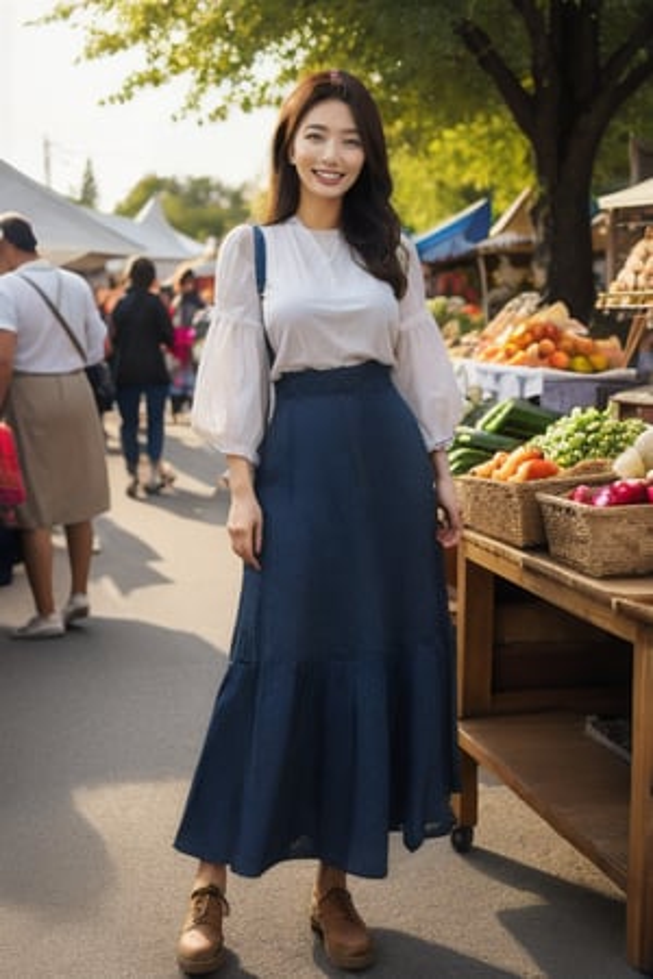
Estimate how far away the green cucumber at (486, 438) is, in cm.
541.0
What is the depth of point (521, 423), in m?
5.641
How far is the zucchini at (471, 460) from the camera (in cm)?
535.7
